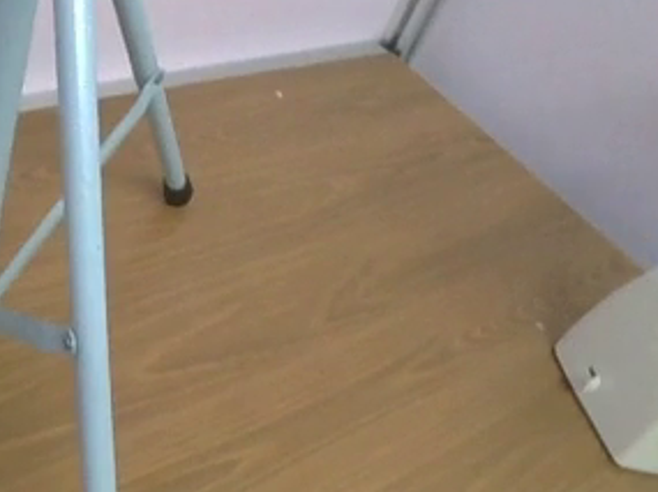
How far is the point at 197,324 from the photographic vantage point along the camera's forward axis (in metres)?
0.53

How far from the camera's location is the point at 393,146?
2.530 feet

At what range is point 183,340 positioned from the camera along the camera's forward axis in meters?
0.52

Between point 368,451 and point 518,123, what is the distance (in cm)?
47.3

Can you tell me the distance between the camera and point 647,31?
0.81 m

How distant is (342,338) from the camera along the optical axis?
0.57 metres

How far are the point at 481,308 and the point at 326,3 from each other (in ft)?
1.09

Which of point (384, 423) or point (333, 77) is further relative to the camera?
point (333, 77)

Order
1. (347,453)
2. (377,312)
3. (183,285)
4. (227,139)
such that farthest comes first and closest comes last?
1. (227,139)
2. (377,312)
3. (183,285)
4. (347,453)

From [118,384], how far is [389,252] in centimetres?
25.1

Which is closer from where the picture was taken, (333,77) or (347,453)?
(347,453)

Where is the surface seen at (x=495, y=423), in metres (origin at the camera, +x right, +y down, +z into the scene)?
(0.102, 0.111, 0.572)

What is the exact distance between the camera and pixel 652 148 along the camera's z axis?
0.82m

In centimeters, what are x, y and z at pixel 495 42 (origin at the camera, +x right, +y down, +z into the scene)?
(15.0, -18.5, 89.7)

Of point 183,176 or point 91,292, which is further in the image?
point 183,176

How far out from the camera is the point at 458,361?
60.2 centimetres

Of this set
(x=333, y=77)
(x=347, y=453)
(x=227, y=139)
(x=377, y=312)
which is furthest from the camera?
(x=333, y=77)

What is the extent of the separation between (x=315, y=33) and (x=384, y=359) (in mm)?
386

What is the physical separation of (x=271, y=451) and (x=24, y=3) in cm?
26.4

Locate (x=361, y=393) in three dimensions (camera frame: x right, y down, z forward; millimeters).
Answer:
(19, 89, 544)

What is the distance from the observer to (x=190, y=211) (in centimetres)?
60.7

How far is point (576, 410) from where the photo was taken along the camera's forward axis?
613mm

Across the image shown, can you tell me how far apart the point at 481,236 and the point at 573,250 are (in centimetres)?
8.8
